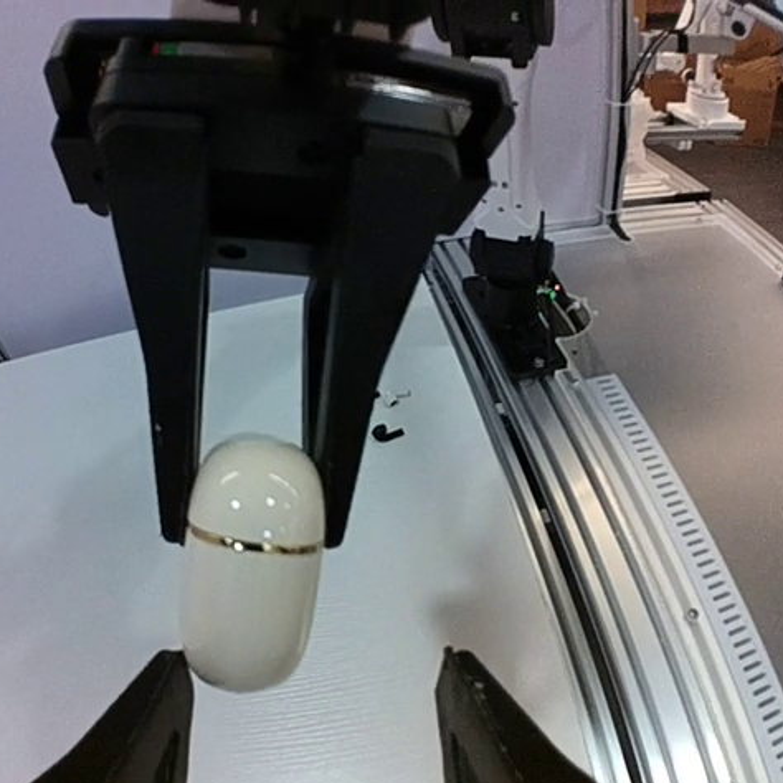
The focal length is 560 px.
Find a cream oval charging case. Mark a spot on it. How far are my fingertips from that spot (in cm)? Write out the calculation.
Where the fingertips would meet: at (314, 680), depth ≈ 9.3 cm
Cream oval charging case: at (256, 507), depth ≈ 8.5 cm
Forward = object depth − fingertip depth = 8.5 − 9.3 = -0.8 cm
Right of the fingertips ≈ -0.9 cm
Down from the fingertips ≈ -3.4 cm
Straight-line distance = √(forward² + right² + down²) = √((-0.8)² + (-0.9)² + (-3.4)²) = 3.6 cm
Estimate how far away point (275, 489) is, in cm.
8.7
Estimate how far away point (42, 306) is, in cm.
81.8
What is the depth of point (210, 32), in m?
0.10
